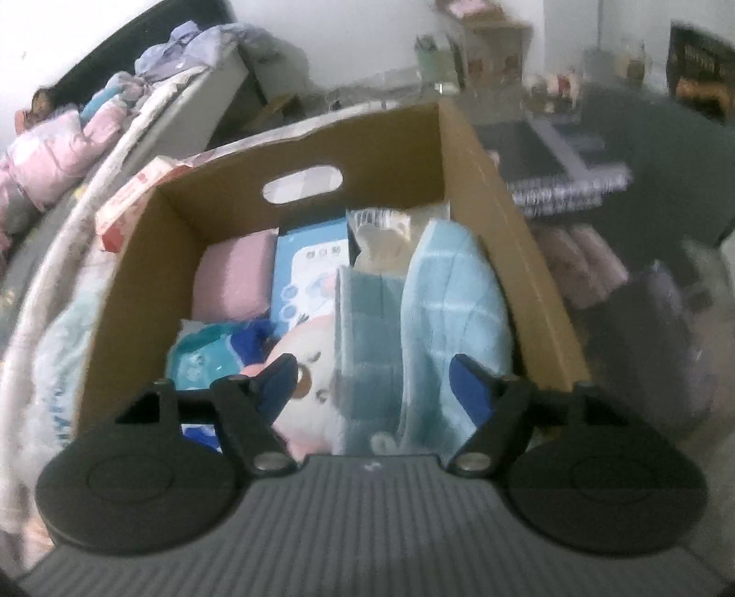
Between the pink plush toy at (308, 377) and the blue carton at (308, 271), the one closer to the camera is the pink plush toy.
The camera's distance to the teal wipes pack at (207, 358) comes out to 0.238 metres.
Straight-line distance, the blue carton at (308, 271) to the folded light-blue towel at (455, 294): 0.149 metres.
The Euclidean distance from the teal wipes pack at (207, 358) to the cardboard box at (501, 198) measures 0.232 metres.
